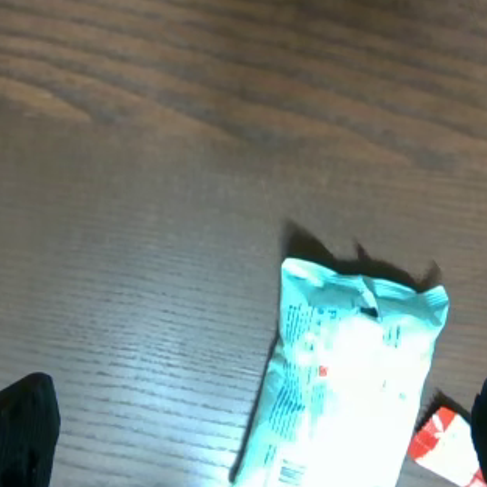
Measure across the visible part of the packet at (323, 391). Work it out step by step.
Real size ~ 7.6 cm
Edges: (264, 378), (417, 413)
Apparent size = sqrt((417 - 264)**2 + (413 - 378)**2) = 157 px
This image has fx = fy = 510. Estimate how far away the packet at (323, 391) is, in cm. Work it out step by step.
Distance from the camera = focal length * real size / apparent size = 510 * 7.6 / 157 = 24.7 cm
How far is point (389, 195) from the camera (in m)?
0.256
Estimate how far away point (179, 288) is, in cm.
25.7
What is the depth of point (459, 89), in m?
0.252
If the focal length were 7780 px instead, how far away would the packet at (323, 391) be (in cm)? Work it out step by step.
Distance from the camera = focal length * real size / apparent size = 7780 * 7.6 / 157 = 376.6 cm
